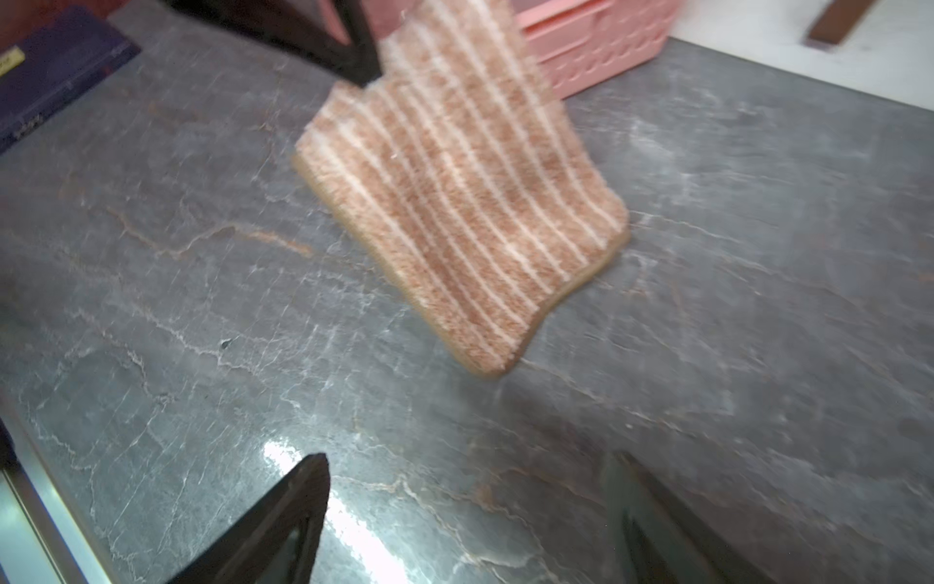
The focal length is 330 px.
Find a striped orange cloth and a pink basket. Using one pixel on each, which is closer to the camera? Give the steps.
Striped orange cloth: at (442, 159), depth ≈ 17.9 cm
Pink basket: at (591, 39), depth ≈ 23.3 cm
Compare the depths: 17.9 < 23.3
Answer: striped orange cloth
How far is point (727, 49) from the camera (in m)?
0.270
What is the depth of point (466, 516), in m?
0.174
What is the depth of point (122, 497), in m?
0.192
